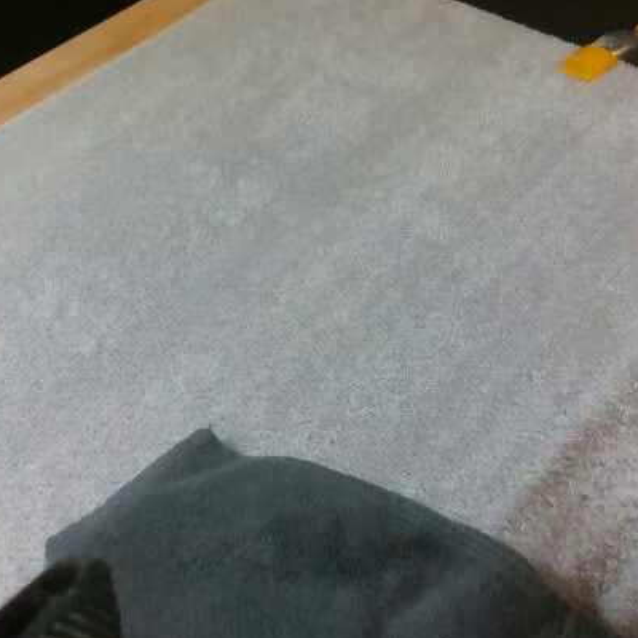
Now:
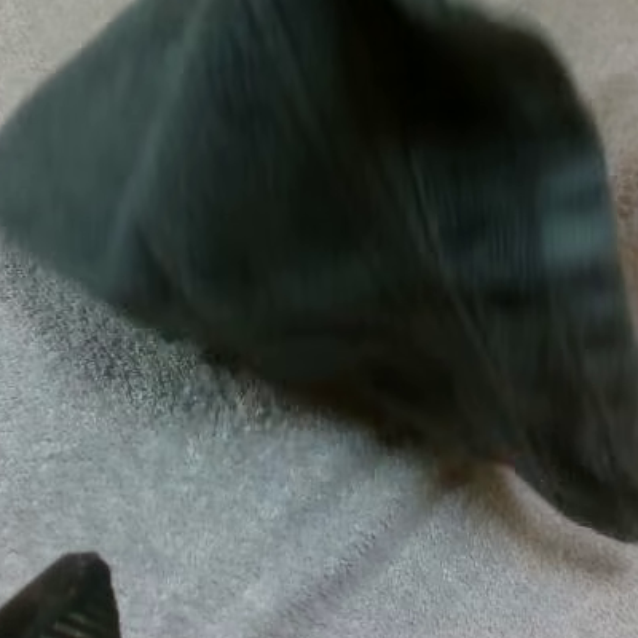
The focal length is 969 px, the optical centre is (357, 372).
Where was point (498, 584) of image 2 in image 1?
out of view
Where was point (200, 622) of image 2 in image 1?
out of view
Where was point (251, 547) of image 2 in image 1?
out of view
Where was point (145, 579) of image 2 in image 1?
out of view
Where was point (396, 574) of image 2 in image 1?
out of view
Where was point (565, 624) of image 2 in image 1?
out of view
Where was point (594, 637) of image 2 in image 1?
out of view
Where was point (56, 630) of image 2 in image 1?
on the gripper
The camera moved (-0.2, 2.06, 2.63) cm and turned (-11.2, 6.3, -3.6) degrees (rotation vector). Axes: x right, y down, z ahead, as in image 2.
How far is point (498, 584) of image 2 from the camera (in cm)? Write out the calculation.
Same point in image 1: out of view, so can't triangulate
Depth by eye: about 35.4 cm
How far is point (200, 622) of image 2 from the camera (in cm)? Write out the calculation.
Same point in image 1: out of view, so can't triangulate
Depth by eye: about 33.9 cm
